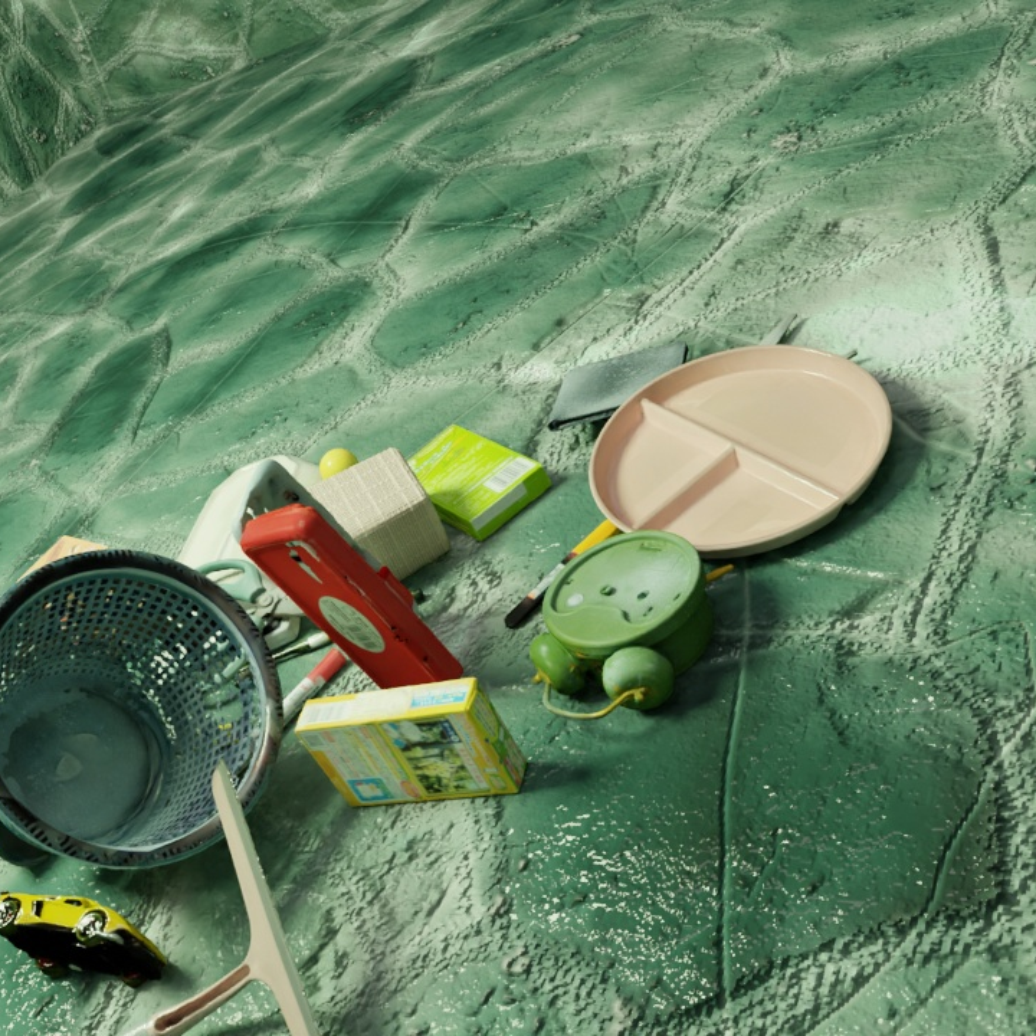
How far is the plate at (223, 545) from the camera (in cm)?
132.5
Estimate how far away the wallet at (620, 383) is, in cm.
117.9
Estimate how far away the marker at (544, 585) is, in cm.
104.1
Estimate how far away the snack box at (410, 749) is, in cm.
91.2
